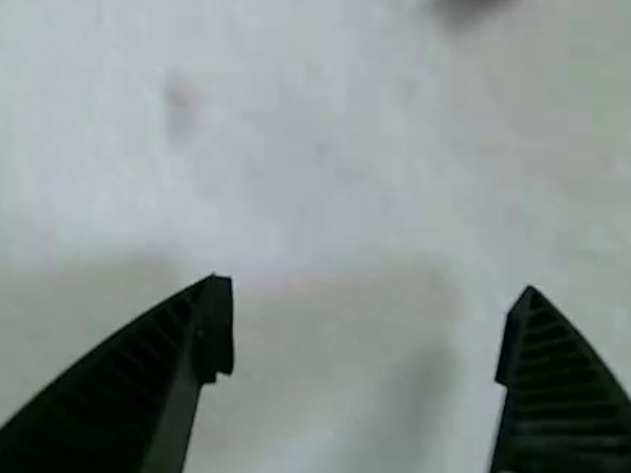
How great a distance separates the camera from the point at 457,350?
153mm

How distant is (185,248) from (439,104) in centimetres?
6.8

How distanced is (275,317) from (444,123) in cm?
6.0

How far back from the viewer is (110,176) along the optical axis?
0.502 ft

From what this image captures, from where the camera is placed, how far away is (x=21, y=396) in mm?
150

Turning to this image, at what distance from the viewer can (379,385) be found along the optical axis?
152 mm

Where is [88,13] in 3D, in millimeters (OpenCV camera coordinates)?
(-55, -54, 154)

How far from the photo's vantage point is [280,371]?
0.497 ft

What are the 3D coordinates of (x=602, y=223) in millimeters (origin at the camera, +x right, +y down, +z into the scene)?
(65, -3, 155)

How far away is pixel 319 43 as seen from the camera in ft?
0.512

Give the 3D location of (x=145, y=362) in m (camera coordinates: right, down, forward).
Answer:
(-0.027, 0.020, 0.106)

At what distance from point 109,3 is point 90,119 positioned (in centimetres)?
2.9

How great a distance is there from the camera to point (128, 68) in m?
0.154

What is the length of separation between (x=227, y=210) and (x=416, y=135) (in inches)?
1.87

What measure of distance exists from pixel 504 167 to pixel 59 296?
4.23 inches

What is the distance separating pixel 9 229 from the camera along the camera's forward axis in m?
0.153

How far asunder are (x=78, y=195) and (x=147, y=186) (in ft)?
0.054

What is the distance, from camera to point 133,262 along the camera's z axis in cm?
15.2
